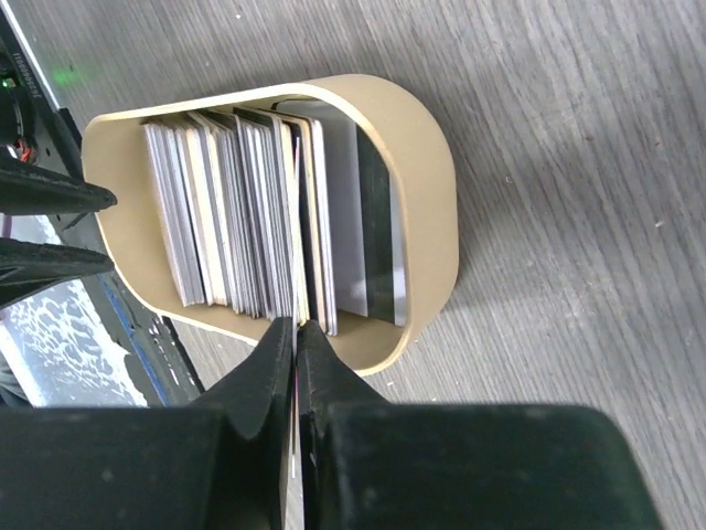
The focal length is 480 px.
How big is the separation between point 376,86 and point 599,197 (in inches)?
2.88

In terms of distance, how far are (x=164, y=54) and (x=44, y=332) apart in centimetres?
43.7

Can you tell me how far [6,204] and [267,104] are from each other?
0.458 feet

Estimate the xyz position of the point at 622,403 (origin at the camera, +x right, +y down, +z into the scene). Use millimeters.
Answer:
(88, 46, 166)

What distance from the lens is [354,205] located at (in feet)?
0.572

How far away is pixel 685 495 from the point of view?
0.544 ft

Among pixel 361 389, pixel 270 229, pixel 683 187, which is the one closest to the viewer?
pixel 361 389

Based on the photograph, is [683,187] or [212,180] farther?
[212,180]

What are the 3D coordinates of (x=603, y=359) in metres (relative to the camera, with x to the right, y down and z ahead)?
(0.081, 0.031, 0.164)

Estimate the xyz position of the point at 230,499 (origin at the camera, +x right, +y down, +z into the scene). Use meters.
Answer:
(-0.011, 0.021, 0.041)

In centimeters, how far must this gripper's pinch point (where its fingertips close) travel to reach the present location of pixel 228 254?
6.8

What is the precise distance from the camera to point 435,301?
16.3cm

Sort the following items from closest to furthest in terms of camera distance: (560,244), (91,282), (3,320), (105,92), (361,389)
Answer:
(361,389), (560,244), (105,92), (91,282), (3,320)

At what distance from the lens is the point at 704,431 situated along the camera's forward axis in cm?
15.5

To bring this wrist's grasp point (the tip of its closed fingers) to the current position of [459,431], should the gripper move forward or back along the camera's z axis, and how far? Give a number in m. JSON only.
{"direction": "back", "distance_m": 0.114}

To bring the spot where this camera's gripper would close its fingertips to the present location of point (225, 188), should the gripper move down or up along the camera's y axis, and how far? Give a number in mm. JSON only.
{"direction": "up", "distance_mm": 51}

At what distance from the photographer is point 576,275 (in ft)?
0.518

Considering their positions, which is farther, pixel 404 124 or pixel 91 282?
pixel 91 282

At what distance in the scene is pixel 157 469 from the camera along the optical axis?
30mm

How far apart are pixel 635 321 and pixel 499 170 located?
2.43 inches

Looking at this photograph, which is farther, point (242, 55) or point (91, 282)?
point (91, 282)

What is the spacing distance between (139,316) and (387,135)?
30.0 cm

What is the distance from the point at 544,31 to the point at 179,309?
193mm

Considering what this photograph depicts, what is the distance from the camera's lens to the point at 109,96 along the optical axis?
10.68 inches

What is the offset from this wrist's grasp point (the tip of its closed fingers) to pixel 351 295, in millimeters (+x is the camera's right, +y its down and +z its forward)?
(18, -8, 43)

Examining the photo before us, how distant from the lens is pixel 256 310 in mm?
212

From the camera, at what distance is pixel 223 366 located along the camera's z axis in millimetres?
312
